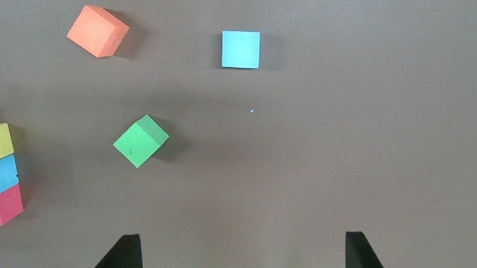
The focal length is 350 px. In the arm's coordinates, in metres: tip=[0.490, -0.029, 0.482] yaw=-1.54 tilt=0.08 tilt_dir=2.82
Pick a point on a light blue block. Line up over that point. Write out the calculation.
Light blue block: at (241, 45)
Where the gripper would land: (265, 95)
Offset right in the image ≈ -0.036 m
Offset up in the image ≈ 0.091 m
Image right, in the arm's axes = (cos(yaw), sin(yaw)) = (cos(-1.54), sin(-1.54)) = (0.031, -1.000)
Image up, in the arm's axes = (-sin(yaw), cos(yaw)) = (1.000, 0.031)
Move = offset right × image right + offset up × image up = -0.036 × (0.031, -1.000) + 0.091 × (1.000, 0.031) = (0.090, 0.039) m
Target = tip + move = (0.490, -0.029) + (0.090, 0.039) = (0.580, 0.010) m
Distance to move = √(0.090² + 0.039²) = 0.098 m
Lined up before the move (within 0.02 m)? 0.098 ≥ 0.02, so no
